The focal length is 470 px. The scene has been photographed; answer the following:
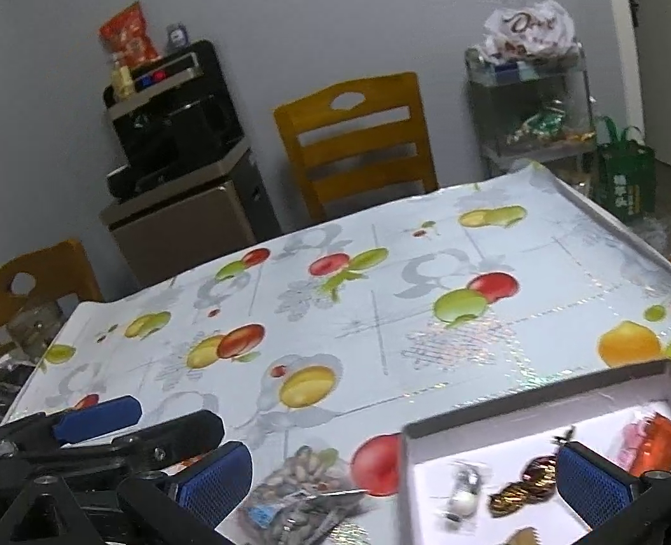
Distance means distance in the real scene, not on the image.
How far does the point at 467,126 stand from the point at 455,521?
56.10 inches

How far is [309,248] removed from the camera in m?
0.684

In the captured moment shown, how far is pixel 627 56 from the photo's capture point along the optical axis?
4.323 ft

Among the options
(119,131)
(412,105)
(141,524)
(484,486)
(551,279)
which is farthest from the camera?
(119,131)

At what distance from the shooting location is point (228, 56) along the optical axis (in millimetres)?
1381

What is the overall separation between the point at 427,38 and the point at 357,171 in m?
0.486

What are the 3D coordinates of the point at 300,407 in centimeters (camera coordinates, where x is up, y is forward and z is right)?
(-11.5, 39.7, -3.2)

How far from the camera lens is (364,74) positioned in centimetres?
140.4

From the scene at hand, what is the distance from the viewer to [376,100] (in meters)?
1.307

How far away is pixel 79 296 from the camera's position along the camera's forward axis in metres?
0.807

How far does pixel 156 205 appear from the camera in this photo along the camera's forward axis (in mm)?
1258

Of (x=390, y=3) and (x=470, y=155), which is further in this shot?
(x=470, y=155)

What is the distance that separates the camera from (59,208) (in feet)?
5.245

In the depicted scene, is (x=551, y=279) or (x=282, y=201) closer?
(x=551, y=279)

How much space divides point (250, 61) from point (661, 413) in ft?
4.789

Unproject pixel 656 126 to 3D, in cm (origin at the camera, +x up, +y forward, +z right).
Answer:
(94.7, 225.7, 185.1)

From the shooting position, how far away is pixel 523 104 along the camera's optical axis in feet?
4.386

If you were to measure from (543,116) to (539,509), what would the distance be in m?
1.347

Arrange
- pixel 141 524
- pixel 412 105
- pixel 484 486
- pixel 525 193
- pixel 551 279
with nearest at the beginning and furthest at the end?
pixel 141 524 < pixel 484 486 < pixel 551 279 < pixel 525 193 < pixel 412 105

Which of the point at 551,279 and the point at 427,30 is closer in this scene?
the point at 551,279

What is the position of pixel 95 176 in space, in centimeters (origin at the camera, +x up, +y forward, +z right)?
(36.8, 155.6, -88.2)

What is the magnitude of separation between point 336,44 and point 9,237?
4.833ft

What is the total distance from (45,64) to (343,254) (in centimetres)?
151.3
